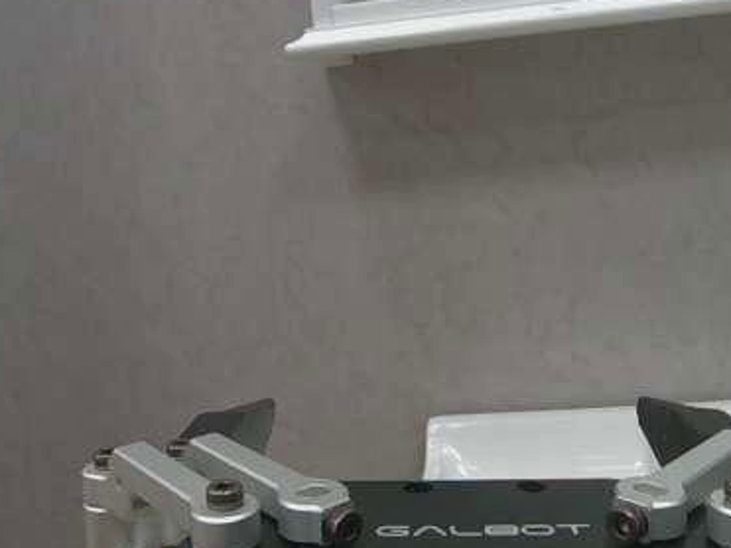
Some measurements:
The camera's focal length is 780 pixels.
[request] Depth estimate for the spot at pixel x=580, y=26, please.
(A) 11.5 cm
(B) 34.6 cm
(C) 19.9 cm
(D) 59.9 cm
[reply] (D)
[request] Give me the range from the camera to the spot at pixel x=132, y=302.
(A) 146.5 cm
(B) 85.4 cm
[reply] (B)
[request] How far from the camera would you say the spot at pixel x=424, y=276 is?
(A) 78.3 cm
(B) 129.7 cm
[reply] (A)
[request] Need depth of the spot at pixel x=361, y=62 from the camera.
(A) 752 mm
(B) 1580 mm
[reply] (A)
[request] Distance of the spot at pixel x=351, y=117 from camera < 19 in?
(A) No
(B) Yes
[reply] (A)
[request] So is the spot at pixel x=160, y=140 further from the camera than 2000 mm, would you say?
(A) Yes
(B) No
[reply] (B)
